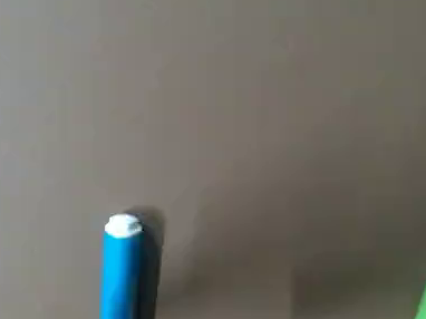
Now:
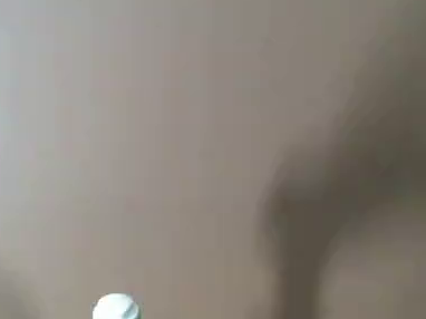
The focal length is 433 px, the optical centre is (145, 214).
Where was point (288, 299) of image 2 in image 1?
[202, 293]
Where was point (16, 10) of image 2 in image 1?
out of view
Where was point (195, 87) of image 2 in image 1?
[92, 12]
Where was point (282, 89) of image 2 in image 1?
[183, 17]
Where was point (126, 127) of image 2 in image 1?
[14, 60]
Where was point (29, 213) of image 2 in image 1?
out of view
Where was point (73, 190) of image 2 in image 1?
out of view
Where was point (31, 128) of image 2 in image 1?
out of view
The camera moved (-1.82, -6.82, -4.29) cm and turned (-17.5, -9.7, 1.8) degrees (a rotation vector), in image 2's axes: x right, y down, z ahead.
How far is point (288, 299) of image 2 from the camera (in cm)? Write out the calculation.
Same point in image 1: (202, 293)
Lens distortion: small
Without the rotation = (202, 293) rotated by (17.5, 9.7, -1.8) degrees = (279, 157)
Shift in y = 157 - 299 = -142 px
Pixels from centre = 157 - 214 = -57 px
Depth = (focal length · move down - pixels from centre · move ahead) / shift = (433 · (-6.82) - (-57) · (-4.29)) / (-142) = (-2953.06 - 244.53) / (-142) = -3197.59 / (-142) = 22.5 cm
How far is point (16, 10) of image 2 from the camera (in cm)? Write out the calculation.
Same point in image 1: out of view, so can't triangulate
Depth ≈ 17.1 cm
